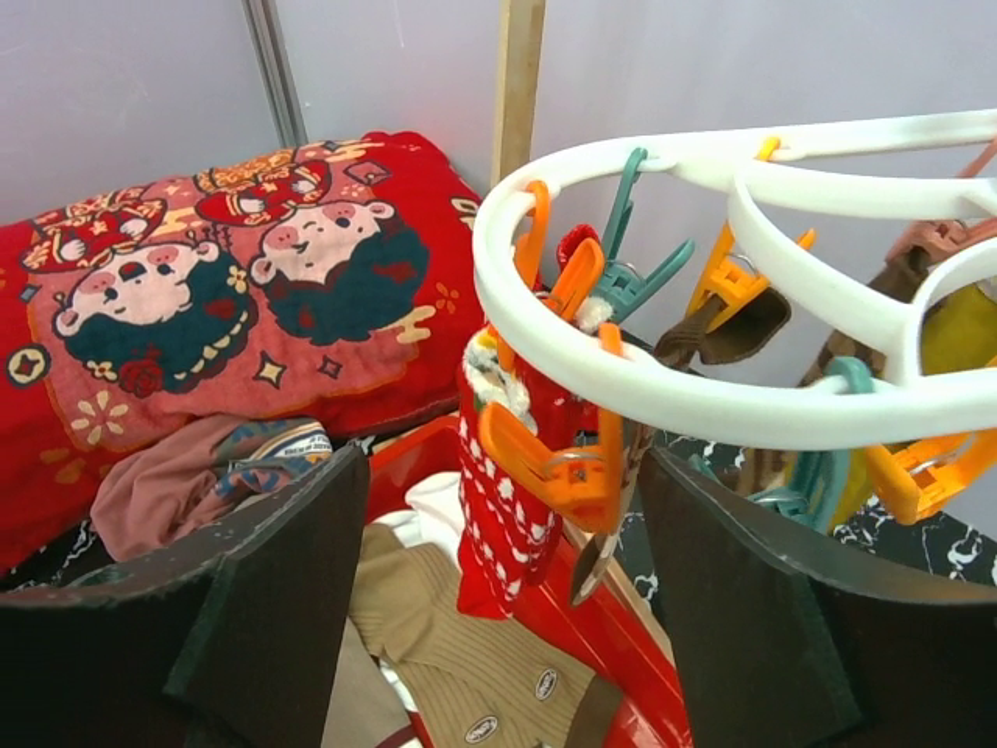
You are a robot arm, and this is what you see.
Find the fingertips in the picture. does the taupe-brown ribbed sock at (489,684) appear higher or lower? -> lower
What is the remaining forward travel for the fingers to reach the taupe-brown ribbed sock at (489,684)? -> 4 cm
